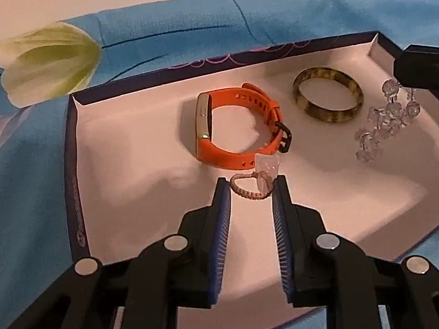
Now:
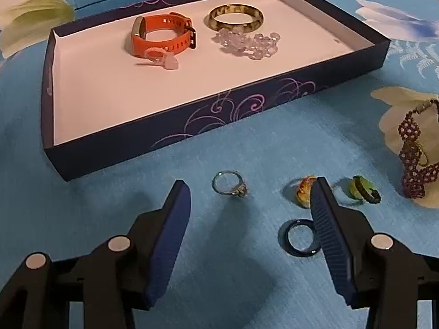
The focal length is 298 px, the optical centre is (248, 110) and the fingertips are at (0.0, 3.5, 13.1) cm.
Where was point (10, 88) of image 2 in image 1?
[21, 171]
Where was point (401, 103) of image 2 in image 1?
out of view
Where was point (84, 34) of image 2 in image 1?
[118, 102]
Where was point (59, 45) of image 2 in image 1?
[83, 117]
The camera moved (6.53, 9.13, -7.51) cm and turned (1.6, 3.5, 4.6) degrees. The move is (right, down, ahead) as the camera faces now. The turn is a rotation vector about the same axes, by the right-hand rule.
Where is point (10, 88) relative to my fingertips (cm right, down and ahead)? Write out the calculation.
Same point in image 1: (21, 171)
Lens distortion: too large to triangulate
Depth by eye ≈ 22.6 cm
Right of the camera ≈ -23.9 cm
Down from the camera ≈ -2.2 cm
From the fingertips = (right, down, depth) - fingertips = (-23.9, -2.2, 22.6) - (0.0, 3.5, 13.1) = (-23.9, -5.7, 9.5) cm
Between the fingers? no
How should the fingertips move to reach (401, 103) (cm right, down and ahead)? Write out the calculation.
Same point in image 1: out of view, so can't triangulate
Depth by eye ≈ 23.7 cm
Right of the camera ≈ 13.4 cm
Down from the camera ≈ -0.6 cm
From the fingertips = (right, down, depth) - fingertips = (13.4, -0.6, 23.7) - (0.0, 3.5, 13.1) = (13.4, -4.1, 10.6) cm
Between the fingers? no
